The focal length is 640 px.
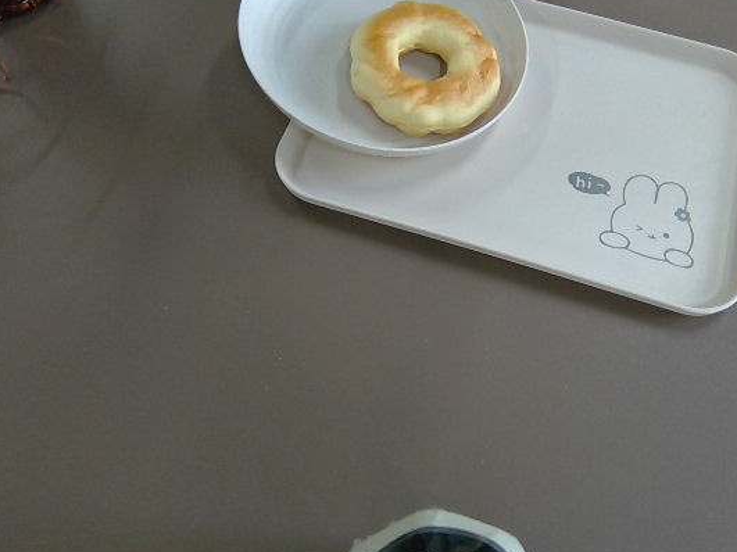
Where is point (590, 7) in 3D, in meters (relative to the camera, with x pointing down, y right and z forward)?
(-0.209, 0.172, 0.496)

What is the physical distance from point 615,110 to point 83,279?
372 mm

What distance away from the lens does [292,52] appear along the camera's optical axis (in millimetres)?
456

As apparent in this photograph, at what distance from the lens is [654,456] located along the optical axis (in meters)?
0.345

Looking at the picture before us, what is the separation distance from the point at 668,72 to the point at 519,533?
344 mm

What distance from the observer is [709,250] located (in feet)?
1.308

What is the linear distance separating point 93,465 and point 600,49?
43.8cm

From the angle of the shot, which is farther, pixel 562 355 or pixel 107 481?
pixel 562 355

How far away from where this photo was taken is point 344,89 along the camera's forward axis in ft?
1.462

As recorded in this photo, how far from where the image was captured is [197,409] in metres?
0.362

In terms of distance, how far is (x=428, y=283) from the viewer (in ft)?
1.293

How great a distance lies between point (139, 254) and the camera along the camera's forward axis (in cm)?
40.6

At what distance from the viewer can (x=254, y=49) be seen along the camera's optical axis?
1.418 ft

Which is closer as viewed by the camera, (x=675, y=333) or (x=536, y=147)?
(x=675, y=333)

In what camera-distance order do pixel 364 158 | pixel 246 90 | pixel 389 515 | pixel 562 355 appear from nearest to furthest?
pixel 389 515 < pixel 562 355 < pixel 364 158 < pixel 246 90

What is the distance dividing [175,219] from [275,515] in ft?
0.641

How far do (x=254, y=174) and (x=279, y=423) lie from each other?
170mm

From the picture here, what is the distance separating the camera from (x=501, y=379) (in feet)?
1.201

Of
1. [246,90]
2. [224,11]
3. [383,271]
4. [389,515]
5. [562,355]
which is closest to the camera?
[389,515]

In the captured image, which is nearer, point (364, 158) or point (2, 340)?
point (2, 340)

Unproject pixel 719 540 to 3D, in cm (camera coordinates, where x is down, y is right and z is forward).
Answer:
(13.9, 18.4, 32.5)

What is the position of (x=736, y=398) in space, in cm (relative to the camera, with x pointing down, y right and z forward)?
(7.1, 21.1, 35.8)

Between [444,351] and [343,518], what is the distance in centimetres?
10.8
